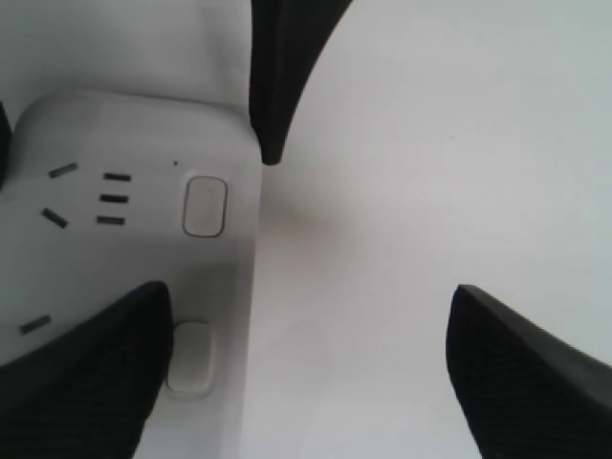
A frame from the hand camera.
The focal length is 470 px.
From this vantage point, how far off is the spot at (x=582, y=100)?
20.0 cm
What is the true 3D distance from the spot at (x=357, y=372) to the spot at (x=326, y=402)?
1.4 cm
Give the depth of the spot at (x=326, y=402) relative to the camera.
15.8 cm
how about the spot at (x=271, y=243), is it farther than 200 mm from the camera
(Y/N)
N
